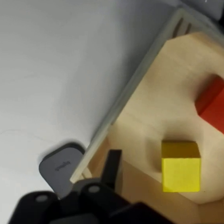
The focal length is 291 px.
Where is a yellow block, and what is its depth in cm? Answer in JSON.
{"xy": [181, 175], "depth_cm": 22.3}
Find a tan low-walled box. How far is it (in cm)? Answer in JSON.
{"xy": [142, 69], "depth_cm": 18.8}
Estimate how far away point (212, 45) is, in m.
0.217
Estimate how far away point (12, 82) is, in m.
0.237
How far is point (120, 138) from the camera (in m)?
0.248
